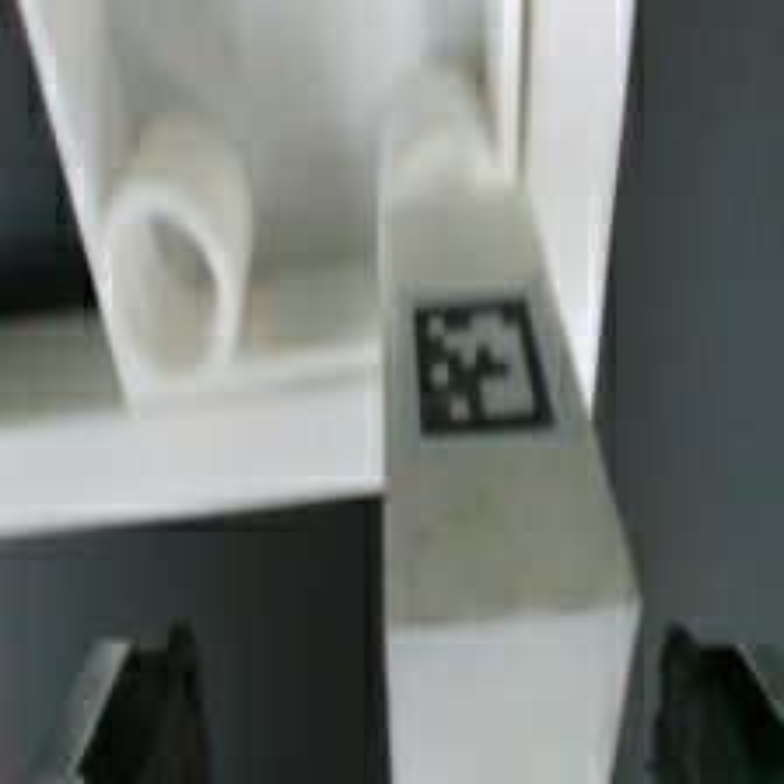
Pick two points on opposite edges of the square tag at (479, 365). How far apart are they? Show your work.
Actual size ≈ 2.0 cm
Edge pixels: (417, 370), (539, 362)
Size in pixels = sqrt((539 - 417)^2 + (370 - 362)^2) = 122 px
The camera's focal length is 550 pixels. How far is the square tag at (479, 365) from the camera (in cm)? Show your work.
Depth = focal length * actual size / size in pixels = 550 * 2.0 / 122 = 9.0 cm
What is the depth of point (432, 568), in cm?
7.2
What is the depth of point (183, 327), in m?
0.15
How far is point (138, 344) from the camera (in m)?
0.14
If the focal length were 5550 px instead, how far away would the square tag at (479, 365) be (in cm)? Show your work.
Depth = focal length * actual size / size in pixels = 5550 * 2.0 / 122 = 91.0 cm
